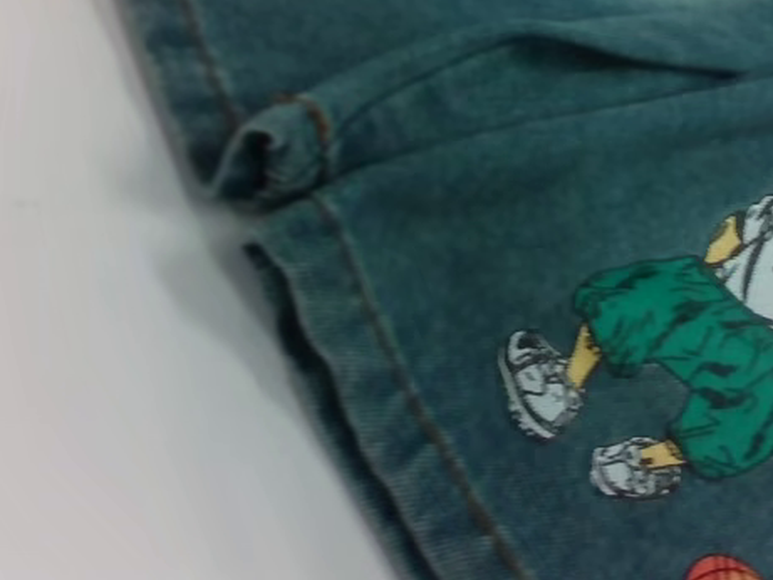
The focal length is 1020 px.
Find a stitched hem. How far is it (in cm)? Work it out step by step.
Pixel: (406, 448)
Edge pixels: (361, 452), (428, 414)
Span in the image = √((428 - 361)² + (452 - 414)²) = 77 px
Actual span ≈ 1.7 cm
Depth = focal length · actual span / span in the image = 1020 · 1.7 / 77 = 22.5 cm
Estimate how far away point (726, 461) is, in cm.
24.7
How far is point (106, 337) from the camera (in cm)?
20.4
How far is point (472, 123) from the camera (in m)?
0.260
